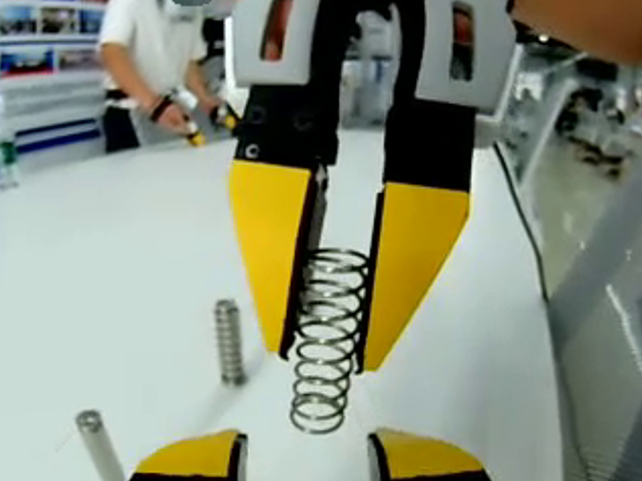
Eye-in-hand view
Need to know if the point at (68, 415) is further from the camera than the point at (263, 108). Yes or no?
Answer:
yes
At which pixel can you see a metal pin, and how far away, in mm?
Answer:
(100, 451), 144 millimetres
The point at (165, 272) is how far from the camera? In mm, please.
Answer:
about 415 millimetres
